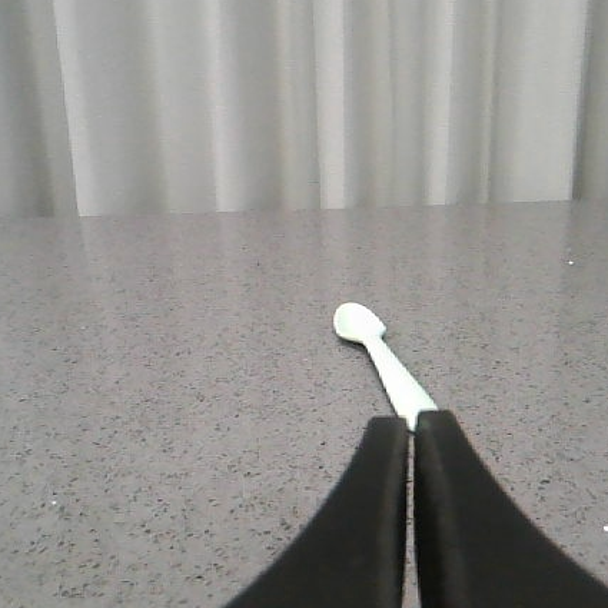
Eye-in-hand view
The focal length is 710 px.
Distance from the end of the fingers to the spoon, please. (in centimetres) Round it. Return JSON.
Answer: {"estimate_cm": 34}
